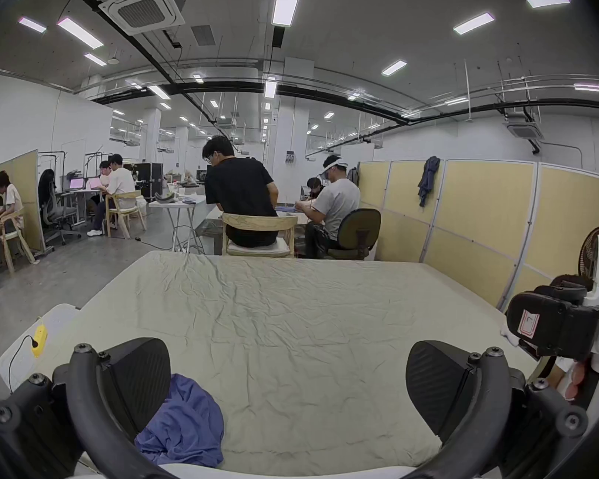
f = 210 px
### Quick check: how far is the surface at 371,181 from the surface at 133,240? Answer in meters.
3.66 metres

### Camera distance of the surface at 254,74? Answer in meters.
4.91 metres

### How much farther from the camera is the surface at 371,181 than the surface at 375,228? Answer in meters.
1.27 metres

### Of the two, the surface at 133,240 and the surface at 354,222, which is closest to the camera?
The surface at 354,222

### camera to the surface at 122,170 distance pls
Answer in meters.
2.25 metres

### Distance of the surface at 137,228 relative to the surface at 375,228? Answer in meters.
3.67 metres

### the depth at the surface at 137,228? Answer in meters.
2.94 metres

